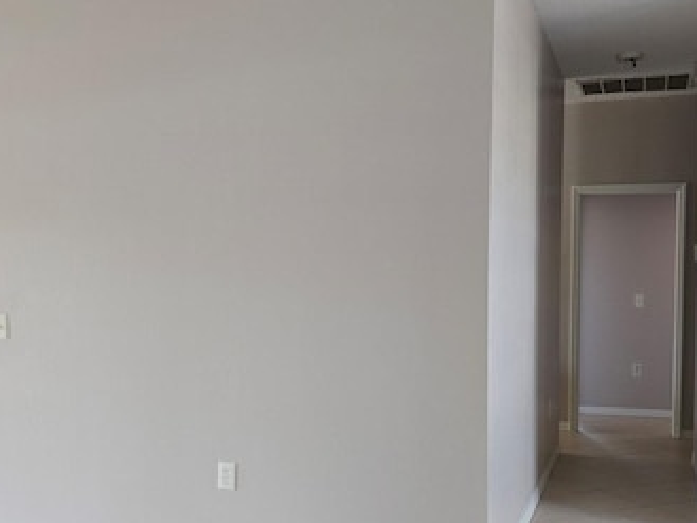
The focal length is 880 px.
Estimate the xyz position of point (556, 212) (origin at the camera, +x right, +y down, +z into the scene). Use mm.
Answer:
(1360, -312, 5936)

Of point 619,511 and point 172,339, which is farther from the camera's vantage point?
point 619,511

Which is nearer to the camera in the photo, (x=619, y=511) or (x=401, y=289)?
(x=401, y=289)

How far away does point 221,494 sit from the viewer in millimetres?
3641

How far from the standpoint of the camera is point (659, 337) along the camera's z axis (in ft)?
25.9

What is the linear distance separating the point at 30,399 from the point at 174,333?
0.80 meters

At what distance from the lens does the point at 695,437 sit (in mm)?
5714

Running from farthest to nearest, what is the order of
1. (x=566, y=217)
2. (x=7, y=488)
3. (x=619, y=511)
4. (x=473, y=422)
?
(x=566, y=217), (x=619, y=511), (x=7, y=488), (x=473, y=422)

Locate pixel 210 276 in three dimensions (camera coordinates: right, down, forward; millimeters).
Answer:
(-582, 65, 3685)

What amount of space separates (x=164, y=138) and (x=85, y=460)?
1467 mm

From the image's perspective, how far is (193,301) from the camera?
3705mm

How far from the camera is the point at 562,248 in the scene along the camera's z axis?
23.1 ft

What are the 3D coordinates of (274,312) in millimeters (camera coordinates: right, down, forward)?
(-307, 211, 3595)

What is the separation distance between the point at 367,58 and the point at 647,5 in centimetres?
189

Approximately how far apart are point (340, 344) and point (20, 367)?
1546mm

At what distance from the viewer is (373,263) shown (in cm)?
348

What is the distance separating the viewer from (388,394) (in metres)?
3.45

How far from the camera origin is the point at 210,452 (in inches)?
144

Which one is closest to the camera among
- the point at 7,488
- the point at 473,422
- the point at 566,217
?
the point at 473,422

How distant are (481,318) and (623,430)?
14.4ft

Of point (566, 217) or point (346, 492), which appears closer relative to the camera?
point (346, 492)

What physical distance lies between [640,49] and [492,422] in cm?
309

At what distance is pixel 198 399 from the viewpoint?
3688mm
